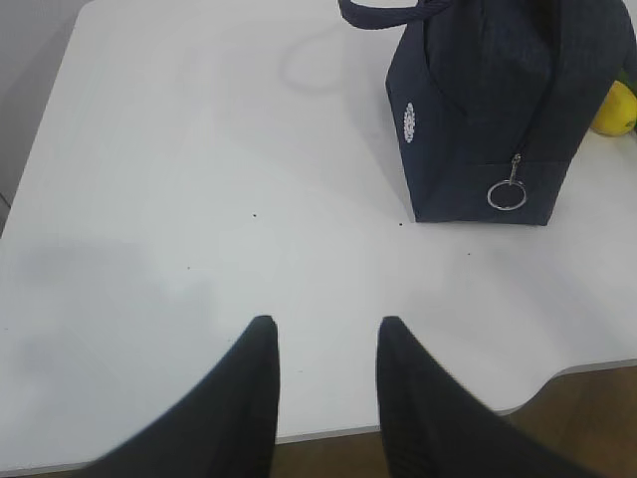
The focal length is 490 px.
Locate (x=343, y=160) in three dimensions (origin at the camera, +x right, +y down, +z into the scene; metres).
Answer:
(0.026, -0.064, 0.506)

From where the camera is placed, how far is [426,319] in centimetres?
39.8

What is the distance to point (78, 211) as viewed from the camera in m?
0.466

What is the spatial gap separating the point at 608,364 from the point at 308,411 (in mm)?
233

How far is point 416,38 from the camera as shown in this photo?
0.436 m

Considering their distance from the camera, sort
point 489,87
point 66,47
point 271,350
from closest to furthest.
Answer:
point 271,350, point 489,87, point 66,47

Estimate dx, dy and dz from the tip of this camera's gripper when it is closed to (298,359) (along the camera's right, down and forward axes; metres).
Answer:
(-0.018, 0.074, 0.257)

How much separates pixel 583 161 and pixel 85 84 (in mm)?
559

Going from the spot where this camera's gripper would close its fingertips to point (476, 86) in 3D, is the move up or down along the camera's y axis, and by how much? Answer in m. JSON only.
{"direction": "up", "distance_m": 0.125}

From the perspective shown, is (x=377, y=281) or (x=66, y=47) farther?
(x=66, y=47)

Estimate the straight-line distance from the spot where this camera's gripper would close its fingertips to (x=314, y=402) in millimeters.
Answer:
258

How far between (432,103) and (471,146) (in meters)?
0.054

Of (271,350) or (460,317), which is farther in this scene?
(460,317)

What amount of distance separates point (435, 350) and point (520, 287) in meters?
0.097

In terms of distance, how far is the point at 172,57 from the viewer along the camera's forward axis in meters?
0.614

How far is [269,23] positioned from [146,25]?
0.531 ft

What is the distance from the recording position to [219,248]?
442mm

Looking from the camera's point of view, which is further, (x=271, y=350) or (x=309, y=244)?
(x=309, y=244)

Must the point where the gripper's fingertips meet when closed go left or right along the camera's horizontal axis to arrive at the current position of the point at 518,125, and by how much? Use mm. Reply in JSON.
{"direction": "right", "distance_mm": 139}

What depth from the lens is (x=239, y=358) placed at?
95 millimetres

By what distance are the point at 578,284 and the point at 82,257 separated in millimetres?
429

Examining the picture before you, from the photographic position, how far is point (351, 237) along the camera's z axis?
448mm

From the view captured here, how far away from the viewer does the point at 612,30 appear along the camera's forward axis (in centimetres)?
31.1

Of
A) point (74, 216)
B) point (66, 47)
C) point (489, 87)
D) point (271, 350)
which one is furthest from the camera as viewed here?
point (66, 47)

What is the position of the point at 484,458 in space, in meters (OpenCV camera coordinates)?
(0.022, 0.031, 0.064)

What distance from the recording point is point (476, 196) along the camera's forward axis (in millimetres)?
408

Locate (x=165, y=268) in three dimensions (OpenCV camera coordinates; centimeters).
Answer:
(-13.4, 4.0, 42.9)
